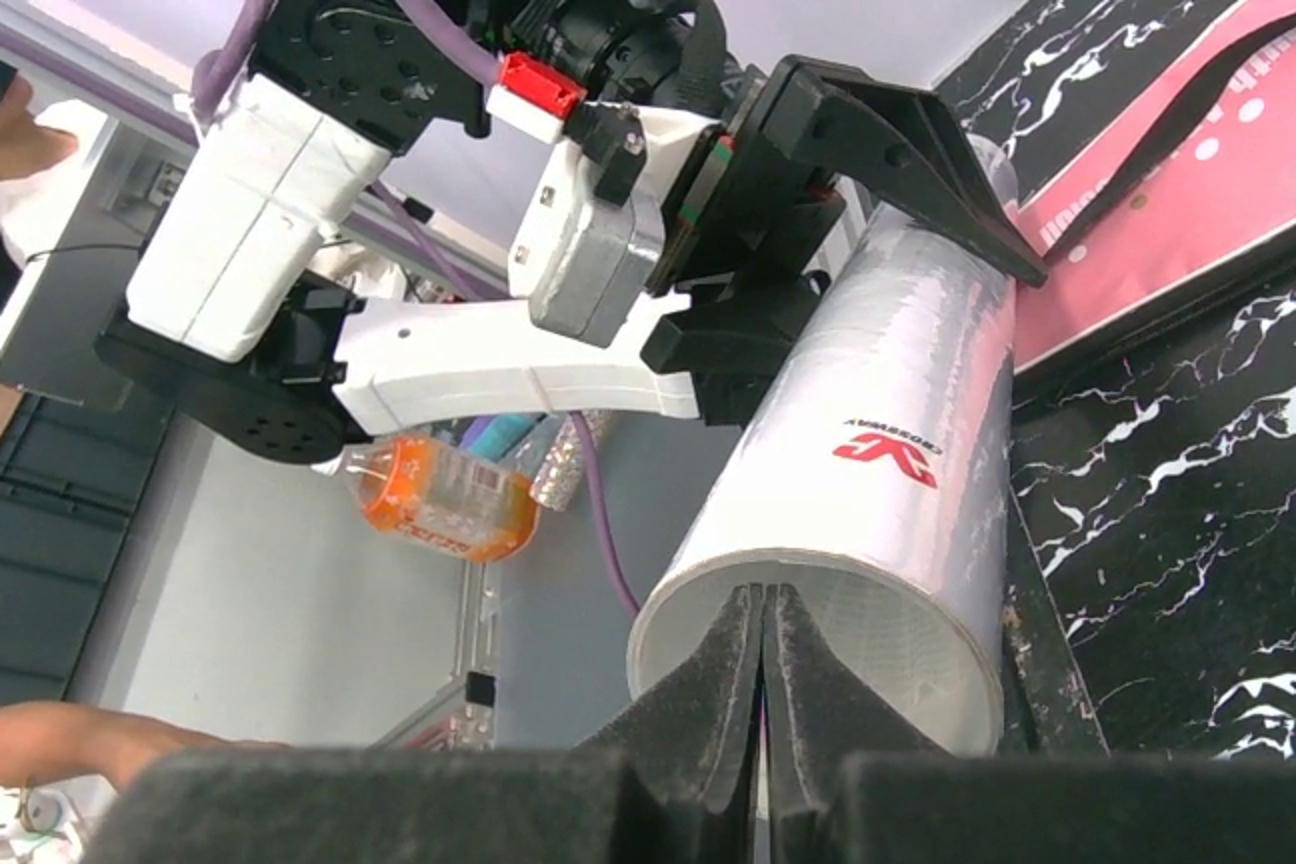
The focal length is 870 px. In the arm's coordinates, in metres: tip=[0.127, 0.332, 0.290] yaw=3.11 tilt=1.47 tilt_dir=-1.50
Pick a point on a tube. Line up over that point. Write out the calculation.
Tube: at (895, 501)
Spot straight below the gripper: (763, 604)
Gap right in the image ~ 0.021 m
Gap up in the image ~ 0.017 m
Image right, in the arm's axes = (cos(yaw), sin(yaw)) = (cos(3.11), sin(3.11)) = (-1.000, 0.032)
Image up, in the arm's axes = (-sin(yaw), cos(yaw)) = (-0.032, -1.000)
Move = gap right * image right + gap up * image up = 0.021 * (-1.000, 0.032) + 0.017 * (-0.032, -1.000) = (-0.022, -0.016) m
Goal = tip + move = (0.127, 0.332) + (-0.022, -0.016) = (0.105, 0.316) m
Distance to move = sqrt((-0.022)**2 + (-0.016)**2) = 0.027 m
Lined up to begin with (within 0.02 m)? 0.027 >= 0.02, so no
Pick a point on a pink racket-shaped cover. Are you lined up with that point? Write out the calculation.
Pink racket-shaped cover: at (1285, 121)
Spot straight below the gripper: (763, 604)
Gap right in the image ~ 0.093 m
Gap up in the image ~ 0.298 m
Image right, in the arm's axes = (cos(yaw), sin(yaw)) = (cos(3.11), sin(3.11)) = (-1.000, 0.032)
Image up, in the arm's axes = (-sin(yaw), cos(yaw)) = (-0.032, -1.000)
Move = gap right * image right + gap up * image up = 0.093 * (-1.000, 0.032) + 0.298 * (-0.032, -1.000) = (-0.103, -0.295) m
Goal = tip + move = (0.127, 0.332) + (-0.103, -0.295) = (0.024, 0.037) m
Distance to move = sqrt((-0.103)**2 + (-0.295)**2) = 0.312 m
Lined up (within 0.02 m)? 0.312 >= 0.02, so no
